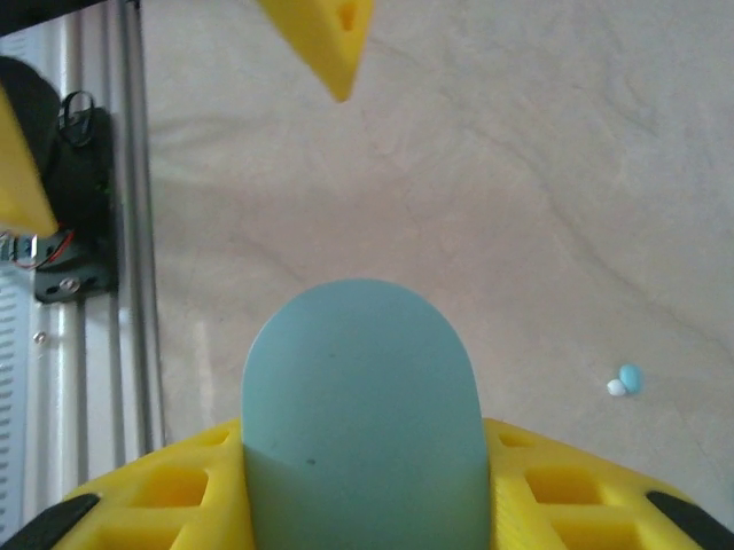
Tell me by how much the spot at pixel (679, 440) is farther from the camera than the spot at pixel (302, 372). Report lengths in centimeters. Tell me briefly.
Around 24.7 cm, I think.
What's the spatial distance between the spot at pixel (302, 372) and the spot at pixel (585, 332) in centimeters? Answer in a sentence.
They're about 33.4 cm apart.
Which is at less depth: the spot at pixel (86, 133) or the spot at pixel (484, 449)? Answer in a sentence.
The spot at pixel (484, 449) is closer.
What distance is the spot at pixel (202, 222) from the camera at in centimeters? Tell me briefly.
Estimated at 40.8 cm.
